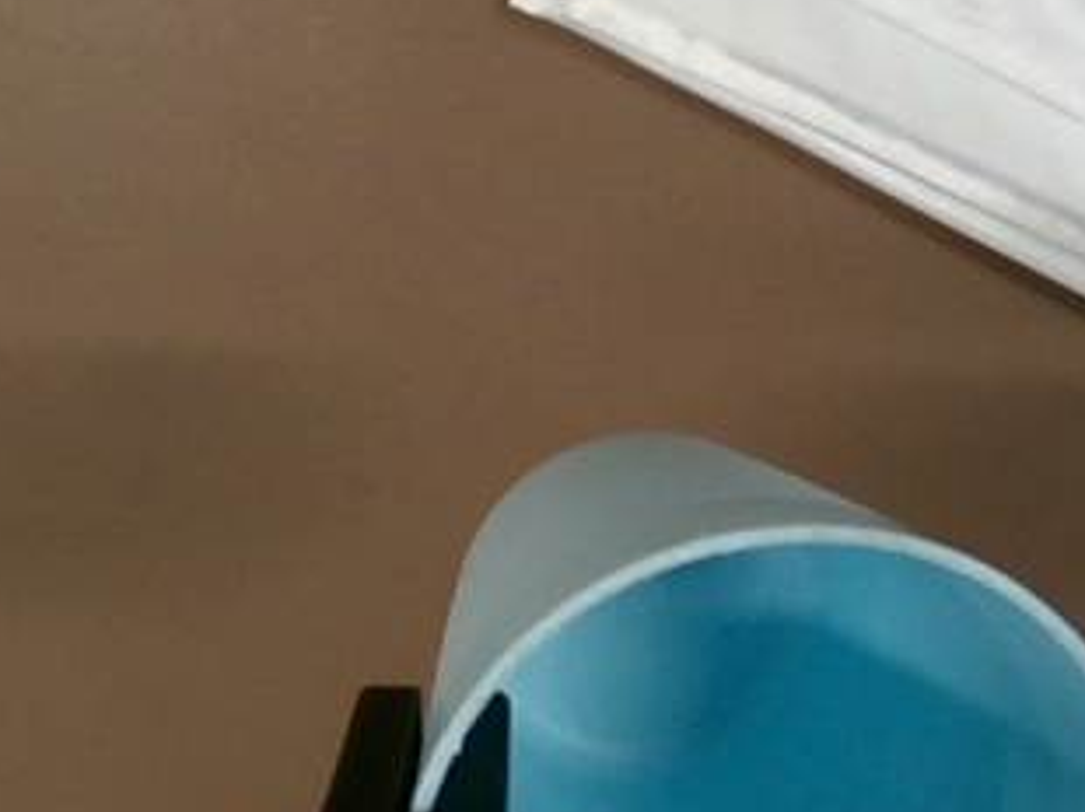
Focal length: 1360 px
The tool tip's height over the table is 22.7cm.
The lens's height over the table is 38.0cm.
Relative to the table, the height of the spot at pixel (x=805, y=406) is 0.0cm.
